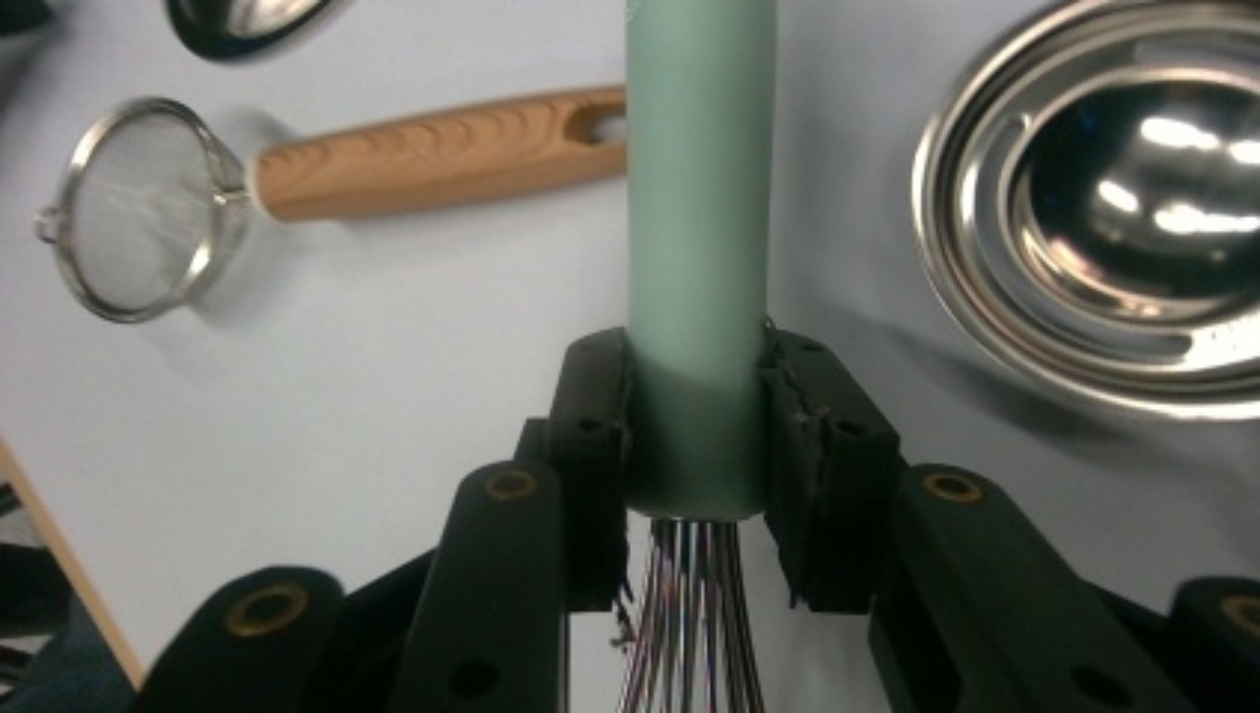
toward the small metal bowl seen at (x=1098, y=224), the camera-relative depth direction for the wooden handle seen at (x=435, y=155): closer
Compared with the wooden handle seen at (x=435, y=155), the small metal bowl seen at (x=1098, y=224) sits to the right in the photo.
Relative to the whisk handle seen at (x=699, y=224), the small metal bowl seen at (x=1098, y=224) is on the right in the image.
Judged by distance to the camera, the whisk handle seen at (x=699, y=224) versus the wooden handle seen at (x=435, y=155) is closer.
